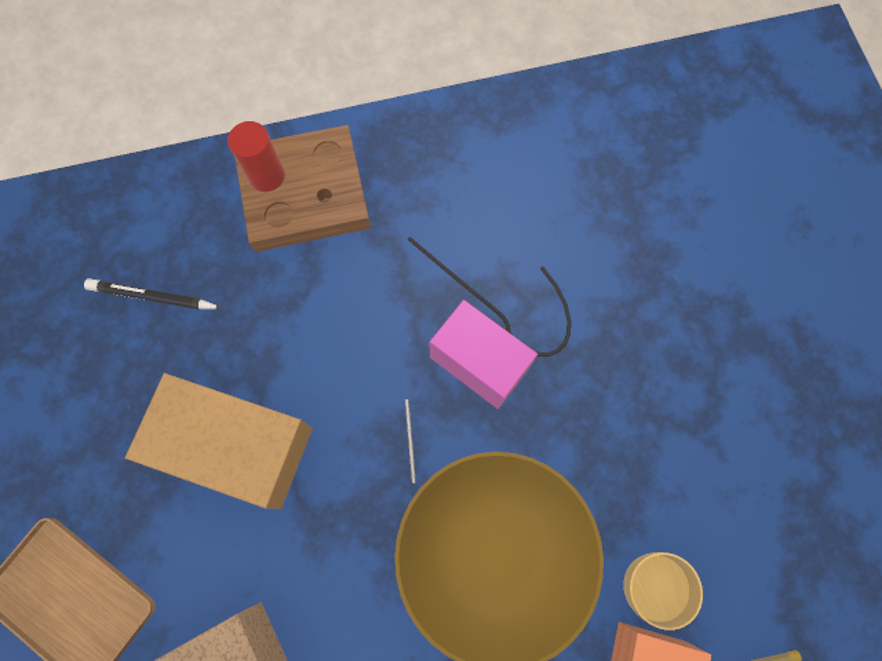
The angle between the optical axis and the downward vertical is 16 deg.
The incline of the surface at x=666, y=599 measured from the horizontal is 0 deg.
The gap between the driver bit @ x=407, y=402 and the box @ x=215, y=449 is 3.1 inches.
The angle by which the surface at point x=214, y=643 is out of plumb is 90 deg.
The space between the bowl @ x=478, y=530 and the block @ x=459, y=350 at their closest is 1.6 inches.
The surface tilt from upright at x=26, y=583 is 90 deg.
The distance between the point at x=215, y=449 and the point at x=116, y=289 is 7.5 inches.
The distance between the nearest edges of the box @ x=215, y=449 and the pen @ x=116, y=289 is 2.6 inches.
